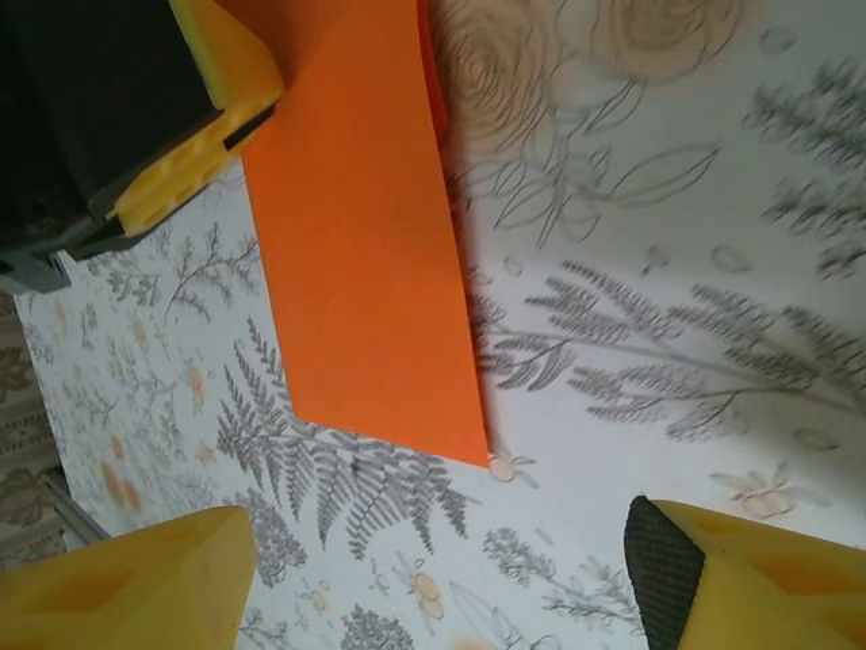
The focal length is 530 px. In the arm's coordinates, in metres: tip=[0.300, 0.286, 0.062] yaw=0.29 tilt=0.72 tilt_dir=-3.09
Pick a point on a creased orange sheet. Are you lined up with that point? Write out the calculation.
Creased orange sheet: pixel (344, 172)
Going straight down, the gripper lands at: (574, 423)
Error right in the image: about -0.073 m
Error up in the image: about 0.060 m
Image right, in the arm's axes = (cos(yaw), sin(yaw)) = (cos(0.29), sin(0.29)) = (0.958, 0.286)
Image up, in the arm's axes = (-sin(yaw), cos(yaw)) = (-0.286, 0.958)
Move = error right * image right + error up * image up = -0.073 * (0.958, 0.286) + 0.060 * (-0.286, 0.958) = (-0.087, 0.037) m
Target = tip + move = (0.300, 0.286) + (-0.087, 0.037) = (0.213, 0.323) m
Length of the move = sqrt((-0.087)^2 + 0.037^2) = 0.095 m
Lined up (within 0.02 m)? 0.095 >= 0.02, so no
